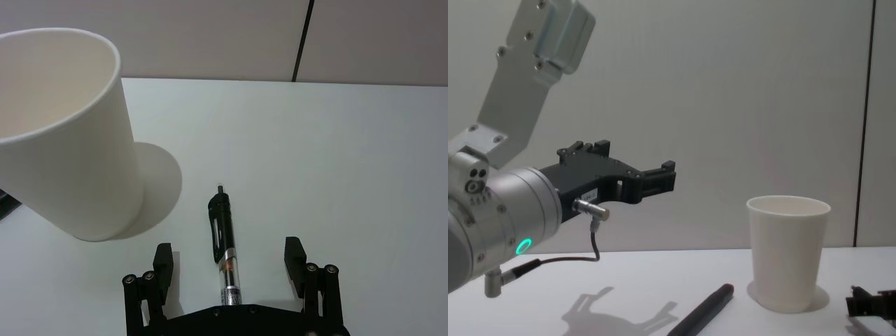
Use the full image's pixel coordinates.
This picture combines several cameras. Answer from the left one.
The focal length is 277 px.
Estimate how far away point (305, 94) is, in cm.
28.8
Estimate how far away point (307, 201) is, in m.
0.218
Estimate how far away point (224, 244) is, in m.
0.179
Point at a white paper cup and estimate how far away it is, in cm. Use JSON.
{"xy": [67, 134], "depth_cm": 10.7}
